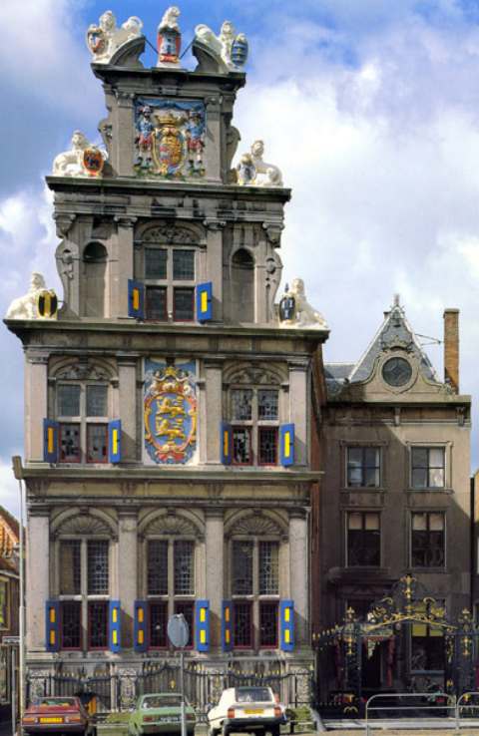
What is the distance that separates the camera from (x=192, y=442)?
5341cm

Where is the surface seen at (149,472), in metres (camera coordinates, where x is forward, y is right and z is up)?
(52.47, -2.91, -3.36)

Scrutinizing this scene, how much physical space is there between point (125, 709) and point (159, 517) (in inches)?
244

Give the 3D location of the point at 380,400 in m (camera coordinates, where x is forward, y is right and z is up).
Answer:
(67.31, 5.84, -1.34)

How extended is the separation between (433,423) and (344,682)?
12.0m

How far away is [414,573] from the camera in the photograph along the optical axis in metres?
66.1

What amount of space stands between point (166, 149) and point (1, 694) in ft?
92.7

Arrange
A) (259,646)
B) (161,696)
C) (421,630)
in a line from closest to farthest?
(161,696) < (259,646) < (421,630)

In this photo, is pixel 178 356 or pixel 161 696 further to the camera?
pixel 178 356

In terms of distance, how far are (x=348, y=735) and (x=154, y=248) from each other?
17.5 m

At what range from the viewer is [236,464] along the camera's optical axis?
53.6 metres

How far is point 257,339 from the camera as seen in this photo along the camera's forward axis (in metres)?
53.7

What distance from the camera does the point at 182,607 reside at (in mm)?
52719

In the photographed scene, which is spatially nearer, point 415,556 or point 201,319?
point 201,319

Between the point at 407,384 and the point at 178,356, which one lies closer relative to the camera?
the point at 178,356

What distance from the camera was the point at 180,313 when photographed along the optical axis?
54.2 metres

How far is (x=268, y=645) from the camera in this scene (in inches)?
2084

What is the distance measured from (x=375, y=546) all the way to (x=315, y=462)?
5.10m

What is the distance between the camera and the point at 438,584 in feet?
218

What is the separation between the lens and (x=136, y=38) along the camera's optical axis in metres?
55.0

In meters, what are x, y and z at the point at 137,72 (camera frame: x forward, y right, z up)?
(54.59, -3.43, 9.93)

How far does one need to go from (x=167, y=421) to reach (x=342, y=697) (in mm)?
12104

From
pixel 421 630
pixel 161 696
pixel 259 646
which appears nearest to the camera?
pixel 161 696
